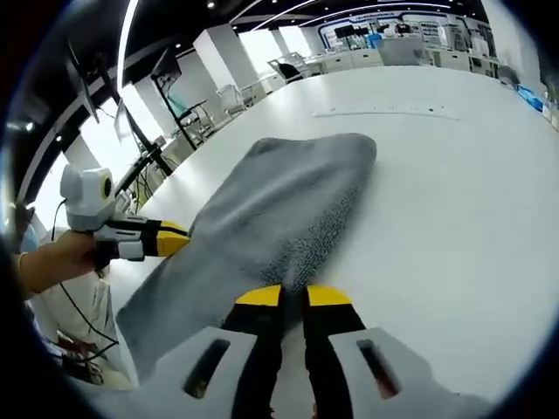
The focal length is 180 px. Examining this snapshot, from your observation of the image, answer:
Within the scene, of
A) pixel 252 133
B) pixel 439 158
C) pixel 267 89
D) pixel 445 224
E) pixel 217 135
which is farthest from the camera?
pixel 267 89

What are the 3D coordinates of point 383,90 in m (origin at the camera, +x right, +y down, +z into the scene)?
(0.228, -0.273, 0.341)

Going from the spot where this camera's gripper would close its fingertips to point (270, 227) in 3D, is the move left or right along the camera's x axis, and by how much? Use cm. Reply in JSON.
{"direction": "left", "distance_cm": 2.6}

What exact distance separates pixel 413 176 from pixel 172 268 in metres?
0.268

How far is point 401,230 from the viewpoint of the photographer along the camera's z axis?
0.402 feet

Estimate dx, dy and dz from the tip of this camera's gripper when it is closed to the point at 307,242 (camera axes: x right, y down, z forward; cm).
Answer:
(0.2, -2.8, 0.1)

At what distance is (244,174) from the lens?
23.2 cm

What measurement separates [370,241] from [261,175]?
141 millimetres

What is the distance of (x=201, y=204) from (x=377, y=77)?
62.1 centimetres

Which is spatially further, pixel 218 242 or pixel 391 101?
pixel 391 101

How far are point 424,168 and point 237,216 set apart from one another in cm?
19.7

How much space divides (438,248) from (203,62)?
513.1 centimetres

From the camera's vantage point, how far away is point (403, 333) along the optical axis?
7.4cm

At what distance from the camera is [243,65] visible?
3379mm

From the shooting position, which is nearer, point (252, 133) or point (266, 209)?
point (266, 209)

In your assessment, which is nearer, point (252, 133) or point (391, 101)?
point (391, 101)

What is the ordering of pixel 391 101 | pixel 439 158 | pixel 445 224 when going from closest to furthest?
pixel 445 224, pixel 439 158, pixel 391 101

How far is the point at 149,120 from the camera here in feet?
10.337

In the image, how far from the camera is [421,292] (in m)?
0.086

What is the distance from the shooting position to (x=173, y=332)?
0.109 m

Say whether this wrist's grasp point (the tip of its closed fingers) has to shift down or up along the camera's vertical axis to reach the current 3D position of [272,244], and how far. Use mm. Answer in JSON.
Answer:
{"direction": "up", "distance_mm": 24}

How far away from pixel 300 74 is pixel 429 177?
251.3 centimetres

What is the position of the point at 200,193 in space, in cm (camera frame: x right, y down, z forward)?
(-16.2, -1.9, 31.3)

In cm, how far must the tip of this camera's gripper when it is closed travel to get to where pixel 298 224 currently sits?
4.1

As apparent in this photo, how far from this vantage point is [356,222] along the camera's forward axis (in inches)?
5.70

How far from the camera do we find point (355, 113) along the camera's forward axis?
0.292 m

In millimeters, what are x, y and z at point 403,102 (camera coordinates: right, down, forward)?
(220, -193, 262)
